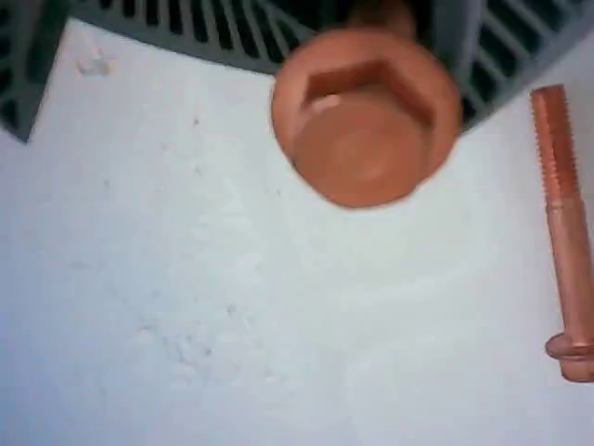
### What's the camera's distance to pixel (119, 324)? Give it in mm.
about 215 mm

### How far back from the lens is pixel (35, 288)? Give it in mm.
about 219 mm

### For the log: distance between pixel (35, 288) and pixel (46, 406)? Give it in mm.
about 59 mm

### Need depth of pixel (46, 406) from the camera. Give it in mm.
about 202 mm

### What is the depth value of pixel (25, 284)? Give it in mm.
about 219 mm

